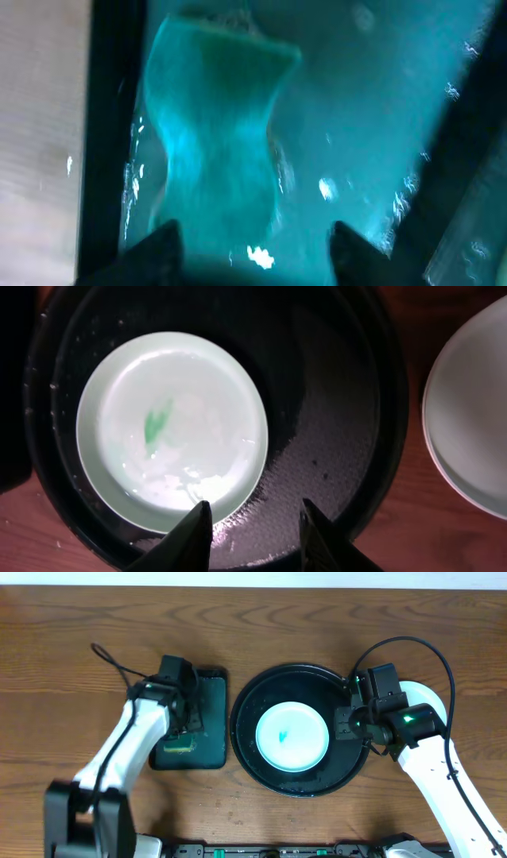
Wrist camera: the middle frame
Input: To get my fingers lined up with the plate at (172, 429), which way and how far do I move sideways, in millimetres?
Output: left by 78mm
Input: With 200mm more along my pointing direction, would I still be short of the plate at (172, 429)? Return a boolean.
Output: false
